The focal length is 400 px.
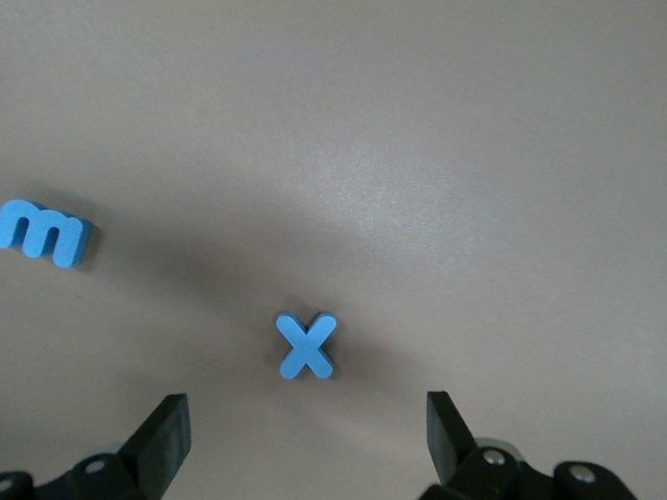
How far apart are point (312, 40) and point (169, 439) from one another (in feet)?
0.58

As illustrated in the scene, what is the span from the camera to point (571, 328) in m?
0.21

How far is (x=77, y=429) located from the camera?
0.20 m

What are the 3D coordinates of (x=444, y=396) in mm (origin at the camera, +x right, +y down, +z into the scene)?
(38, 51, 141)

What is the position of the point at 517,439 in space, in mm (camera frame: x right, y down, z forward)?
(98, 101, 216)

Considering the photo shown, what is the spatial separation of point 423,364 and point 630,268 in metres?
0.12

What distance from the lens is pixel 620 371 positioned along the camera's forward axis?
0.708 feet

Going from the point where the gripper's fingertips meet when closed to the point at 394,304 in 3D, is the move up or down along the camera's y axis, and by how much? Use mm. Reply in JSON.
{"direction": "up", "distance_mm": 33}

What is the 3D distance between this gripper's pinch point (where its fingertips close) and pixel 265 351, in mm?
47

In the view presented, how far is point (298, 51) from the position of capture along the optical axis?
0.625ft

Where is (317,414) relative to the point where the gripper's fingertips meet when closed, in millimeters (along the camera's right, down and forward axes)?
(1, 24, 43)

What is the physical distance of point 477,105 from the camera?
19.8 centimetres

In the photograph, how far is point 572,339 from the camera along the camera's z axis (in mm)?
212

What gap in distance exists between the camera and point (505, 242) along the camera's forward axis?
0.20 meters

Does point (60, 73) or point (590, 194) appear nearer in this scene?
point (60, 73)

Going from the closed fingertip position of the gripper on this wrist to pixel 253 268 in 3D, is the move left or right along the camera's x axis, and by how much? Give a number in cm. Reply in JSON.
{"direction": "left", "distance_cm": 3.0}

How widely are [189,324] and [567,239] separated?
0.20 m

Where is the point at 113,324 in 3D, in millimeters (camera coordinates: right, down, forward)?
(-110, 36, 197)

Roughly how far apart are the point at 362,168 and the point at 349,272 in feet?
0.17

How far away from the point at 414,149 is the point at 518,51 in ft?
0.23

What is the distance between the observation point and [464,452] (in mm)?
112

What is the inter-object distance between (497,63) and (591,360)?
16.3 cm

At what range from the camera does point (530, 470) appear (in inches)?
4.17

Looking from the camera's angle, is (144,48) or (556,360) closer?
(144,48)
